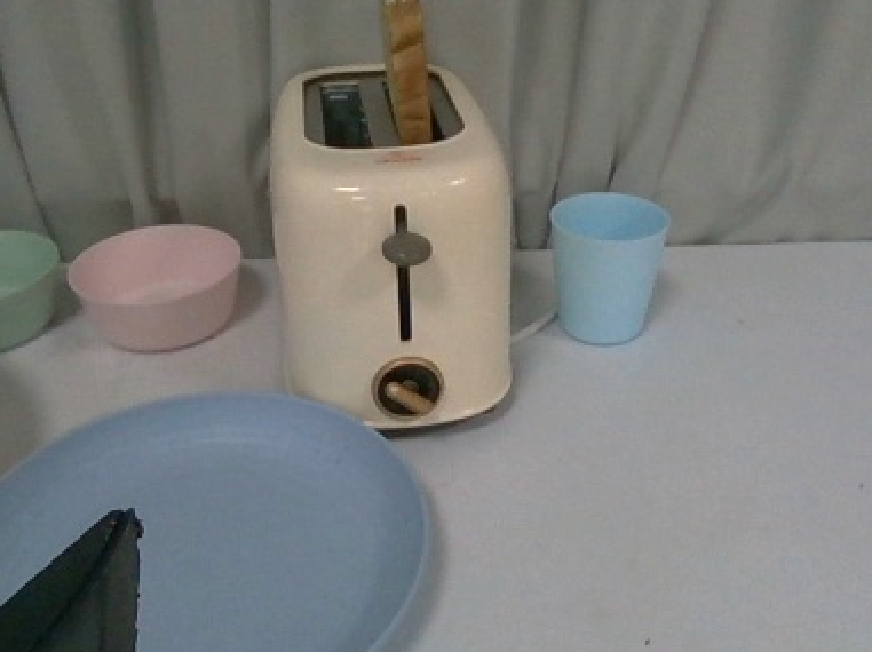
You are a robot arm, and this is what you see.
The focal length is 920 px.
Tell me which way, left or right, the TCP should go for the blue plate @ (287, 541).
left
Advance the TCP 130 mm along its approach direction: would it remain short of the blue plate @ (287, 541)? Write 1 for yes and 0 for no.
1
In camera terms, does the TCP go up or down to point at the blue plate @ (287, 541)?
down
